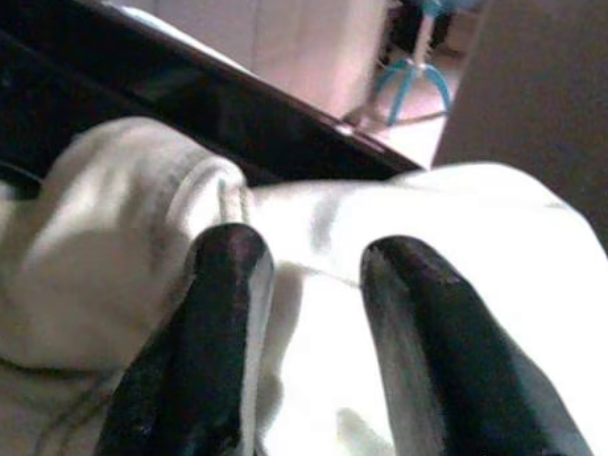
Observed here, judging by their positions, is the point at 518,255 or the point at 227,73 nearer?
the point at 518,255

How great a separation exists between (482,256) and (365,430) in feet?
0.203

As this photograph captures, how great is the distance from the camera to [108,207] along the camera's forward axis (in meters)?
0.180

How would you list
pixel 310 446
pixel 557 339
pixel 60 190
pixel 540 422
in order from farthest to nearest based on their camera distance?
pixel 60 190 → pixel 557 339 → pixel 310 446 → pixel 540 422

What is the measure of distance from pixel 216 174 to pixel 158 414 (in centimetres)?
10.0

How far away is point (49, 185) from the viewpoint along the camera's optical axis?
0.218m

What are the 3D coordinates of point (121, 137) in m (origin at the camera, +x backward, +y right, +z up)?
(-0.205, -0.071, 0.035)

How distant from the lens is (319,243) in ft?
0.491

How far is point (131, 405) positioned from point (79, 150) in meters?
0.182

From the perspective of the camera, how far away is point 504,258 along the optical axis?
151 mm

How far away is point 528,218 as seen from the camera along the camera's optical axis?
16.2cm

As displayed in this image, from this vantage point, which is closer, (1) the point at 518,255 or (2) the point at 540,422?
(2) the point at 540,422

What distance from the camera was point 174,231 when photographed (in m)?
0.147

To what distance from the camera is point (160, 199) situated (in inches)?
6.35

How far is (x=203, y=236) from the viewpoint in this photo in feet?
0.312

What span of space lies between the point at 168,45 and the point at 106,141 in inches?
3.28

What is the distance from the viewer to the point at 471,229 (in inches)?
6.03

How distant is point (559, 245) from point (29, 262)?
0.172 meters

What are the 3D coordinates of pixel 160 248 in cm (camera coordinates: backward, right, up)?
(-15.1, -4.1, -0.6)

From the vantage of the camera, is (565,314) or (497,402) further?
(565,314)

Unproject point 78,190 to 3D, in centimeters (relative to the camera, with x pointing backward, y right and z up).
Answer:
(-19.1, -8.2, 1.4)

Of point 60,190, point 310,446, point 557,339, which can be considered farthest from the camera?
point 60,190

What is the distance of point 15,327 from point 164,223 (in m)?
0.072
